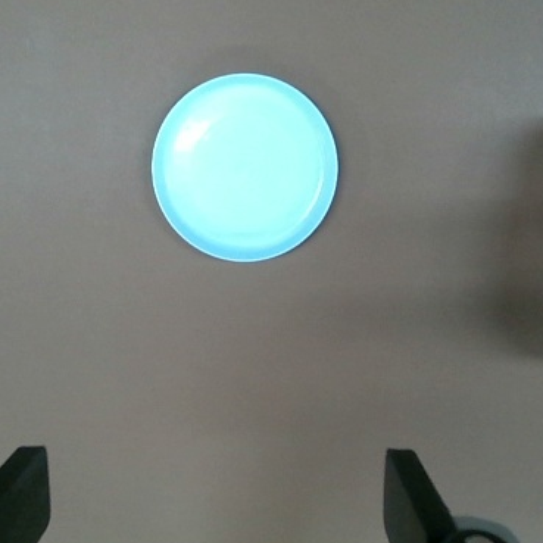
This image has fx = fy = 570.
how wide the blue plate is?
~185 millimetres
Depth estimate for the blue plate, please.
~577 millimetres
